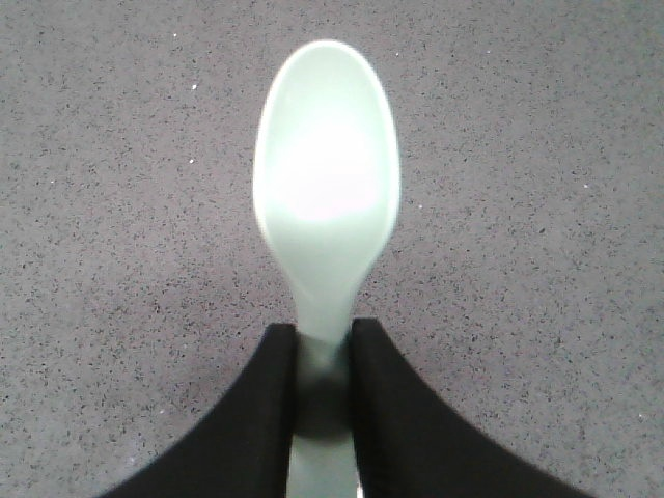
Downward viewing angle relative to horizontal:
70°
